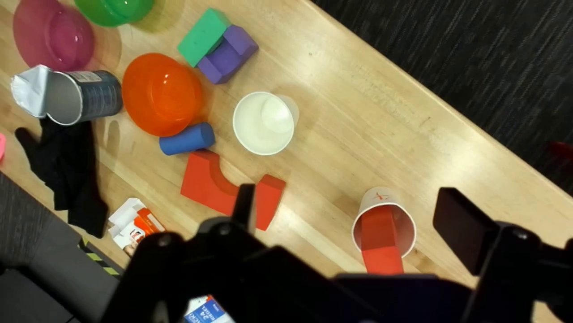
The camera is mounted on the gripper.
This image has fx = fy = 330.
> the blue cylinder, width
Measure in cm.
About 3.3 centimeters.
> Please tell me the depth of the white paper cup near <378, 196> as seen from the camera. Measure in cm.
About 43.0 centimeters.
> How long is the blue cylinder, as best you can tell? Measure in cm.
About 8.3 centimeters.
